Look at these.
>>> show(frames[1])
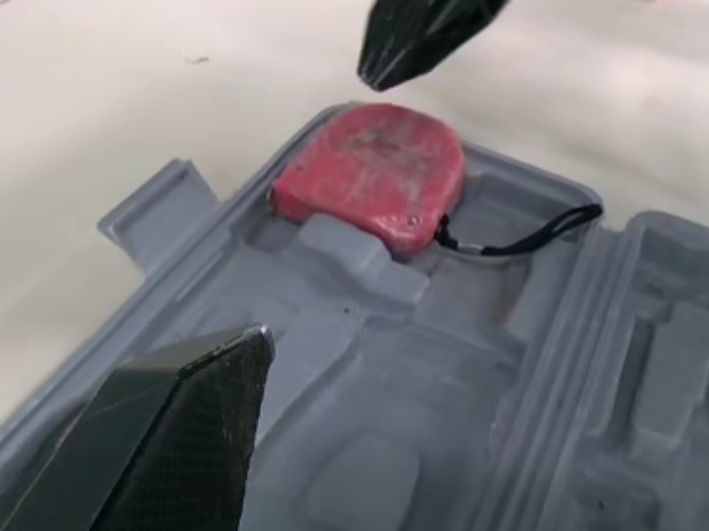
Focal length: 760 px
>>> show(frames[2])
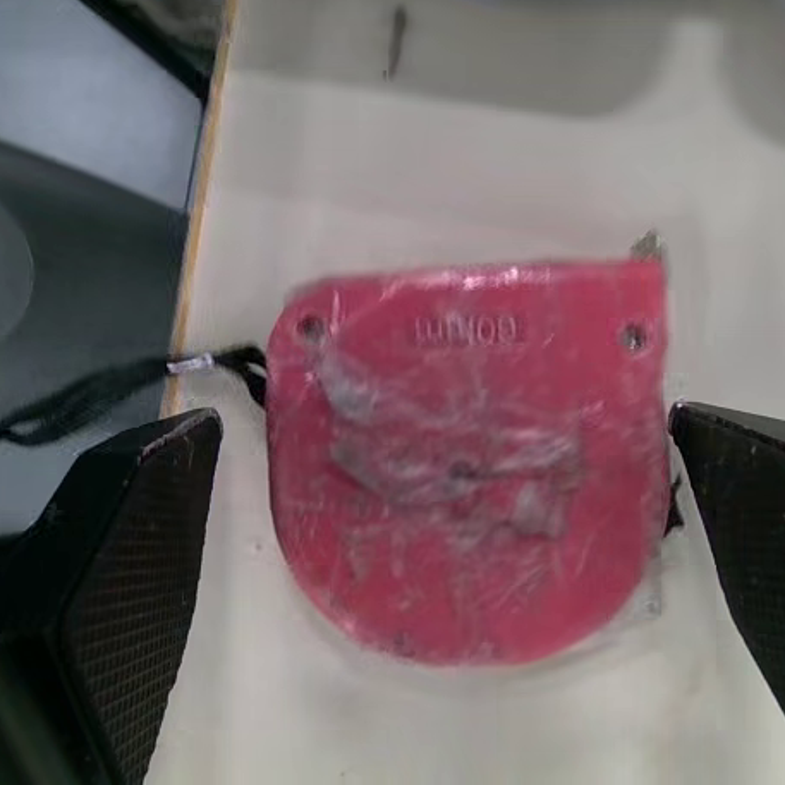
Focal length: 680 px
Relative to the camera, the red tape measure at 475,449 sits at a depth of 88 millimetres.
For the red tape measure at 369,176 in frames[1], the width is 61 millimetres.
